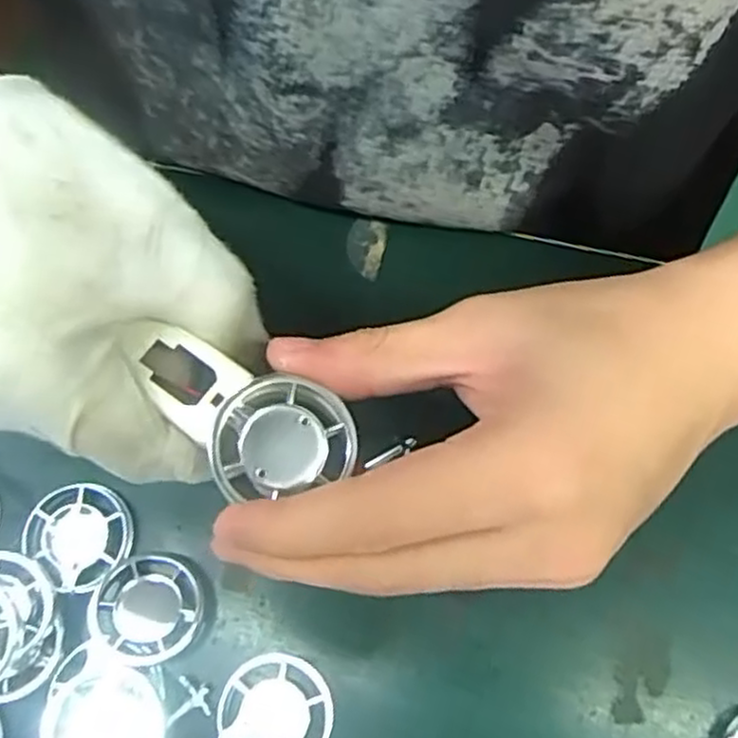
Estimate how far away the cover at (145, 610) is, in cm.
26.9
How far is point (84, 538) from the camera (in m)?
0.271
